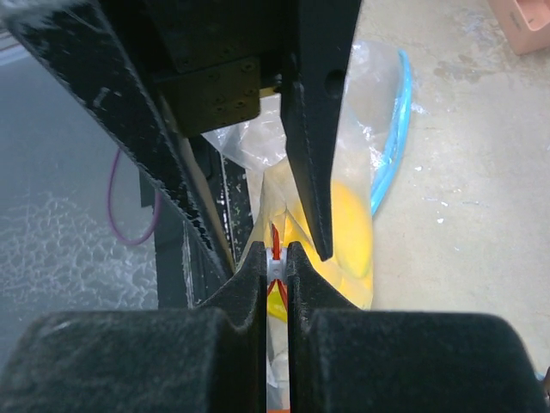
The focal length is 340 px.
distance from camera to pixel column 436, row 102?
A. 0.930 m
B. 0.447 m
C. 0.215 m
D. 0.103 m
B

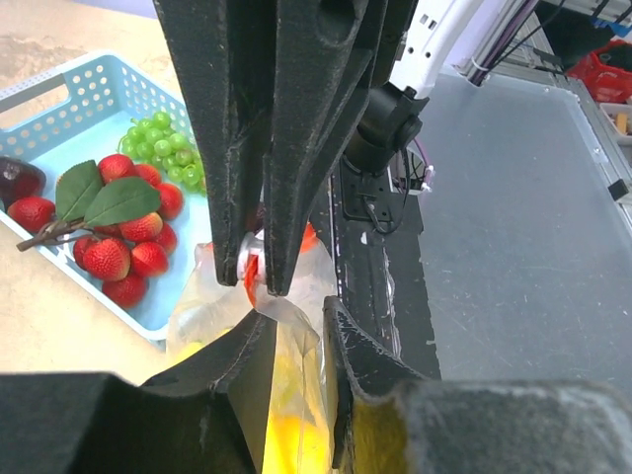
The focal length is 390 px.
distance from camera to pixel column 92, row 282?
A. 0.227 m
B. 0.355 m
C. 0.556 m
B

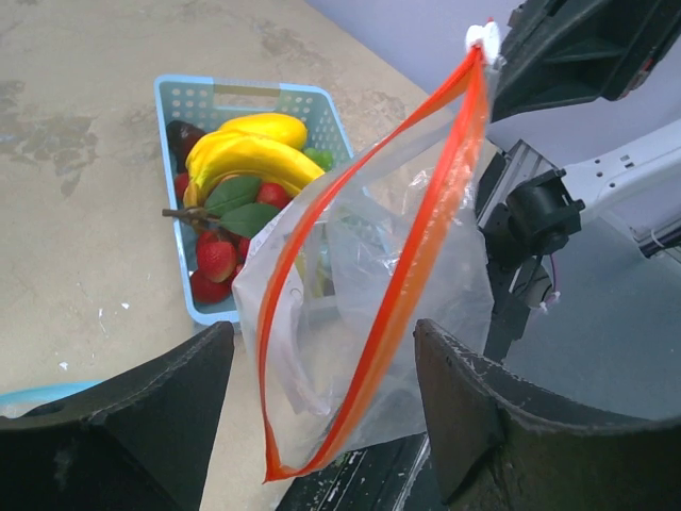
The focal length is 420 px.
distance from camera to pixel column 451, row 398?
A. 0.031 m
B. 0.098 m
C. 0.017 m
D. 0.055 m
B

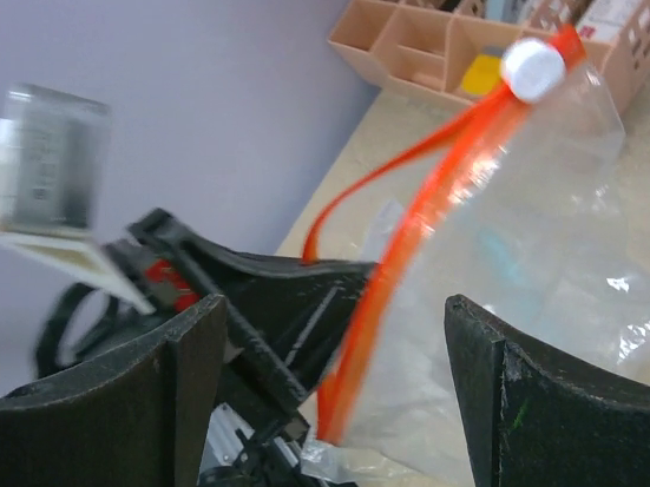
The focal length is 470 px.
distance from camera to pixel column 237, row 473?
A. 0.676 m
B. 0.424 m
B

